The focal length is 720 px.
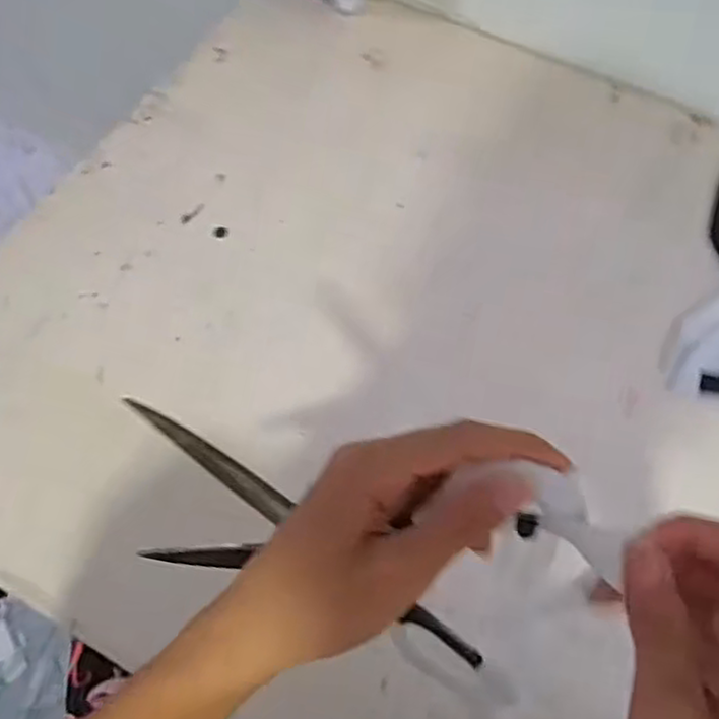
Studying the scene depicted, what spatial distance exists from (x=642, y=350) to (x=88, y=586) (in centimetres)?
54.3

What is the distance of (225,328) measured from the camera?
70.8 centimetres

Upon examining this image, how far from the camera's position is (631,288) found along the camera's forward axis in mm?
717

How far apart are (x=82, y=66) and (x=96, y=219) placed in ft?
3.909

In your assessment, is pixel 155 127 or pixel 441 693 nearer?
pixel 441 693

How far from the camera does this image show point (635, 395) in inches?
26.11

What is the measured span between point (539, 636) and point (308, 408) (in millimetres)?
280

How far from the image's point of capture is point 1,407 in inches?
26.38

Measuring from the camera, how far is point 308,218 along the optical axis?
2.558 feet

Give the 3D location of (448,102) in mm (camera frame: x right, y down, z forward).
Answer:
(106, -300, 861)

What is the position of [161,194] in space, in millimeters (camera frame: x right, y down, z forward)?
(-211, -176, 793)

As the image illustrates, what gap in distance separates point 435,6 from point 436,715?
81.6 centimetres

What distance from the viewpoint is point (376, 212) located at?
2.564 feet

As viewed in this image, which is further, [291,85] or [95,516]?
[291,85]

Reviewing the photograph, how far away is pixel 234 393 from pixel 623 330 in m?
0.381

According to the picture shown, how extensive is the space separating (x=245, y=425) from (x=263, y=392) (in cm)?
3.7

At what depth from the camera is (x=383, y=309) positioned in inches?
28.36

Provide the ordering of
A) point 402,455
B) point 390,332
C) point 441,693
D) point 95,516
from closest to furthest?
point 402,455 → point 441,693 → point 95,516 → point 390,332

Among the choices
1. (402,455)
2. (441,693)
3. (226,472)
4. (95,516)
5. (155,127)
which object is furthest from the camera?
(155,127)

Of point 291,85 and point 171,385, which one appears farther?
point 291,85

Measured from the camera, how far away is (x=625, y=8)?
1.071 meters

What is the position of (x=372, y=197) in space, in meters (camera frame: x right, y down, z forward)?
(0.015, -0.174, 0.794)

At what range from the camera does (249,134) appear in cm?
84.1
